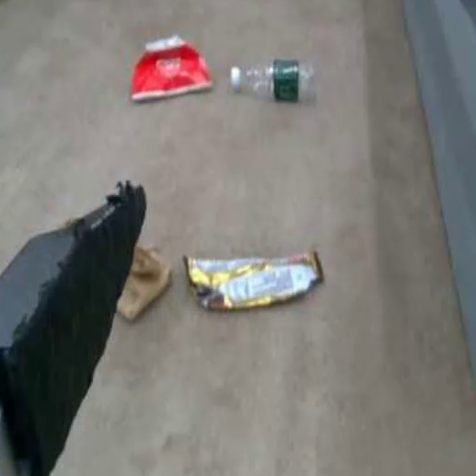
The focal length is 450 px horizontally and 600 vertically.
hey which is further back, the red-and-white packet at (170, 70) or the shiny wrapper at (247, 282) Answer: the red-and-white packet
In three-dimensional space, how far apart are the red-and-white packet at (170, 70) and the green label at (284, 67)? Answer: 24.0 cm
Compute the depth of the green label at (284, 67) in camera coordinates. Answer: 94.5 cm
